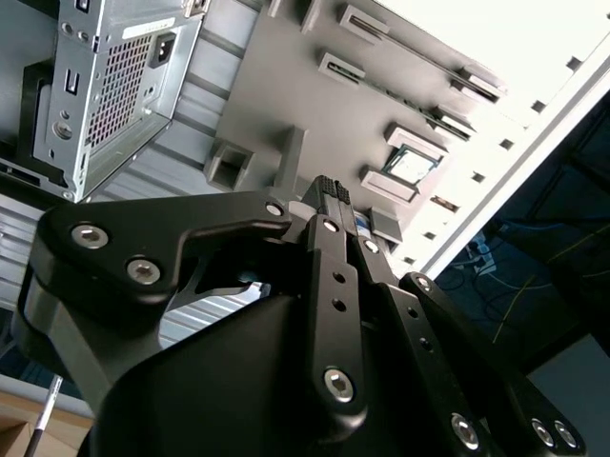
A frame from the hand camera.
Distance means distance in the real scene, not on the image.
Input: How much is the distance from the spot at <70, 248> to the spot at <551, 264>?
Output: 1.621 m
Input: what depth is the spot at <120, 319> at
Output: 0.069 m
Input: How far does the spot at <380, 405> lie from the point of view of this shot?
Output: 0.075 m
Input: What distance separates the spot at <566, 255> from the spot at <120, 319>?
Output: 1.615 m
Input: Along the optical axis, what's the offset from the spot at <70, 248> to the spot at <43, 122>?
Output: 0.119 m
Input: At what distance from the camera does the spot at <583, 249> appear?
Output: 1.333 m
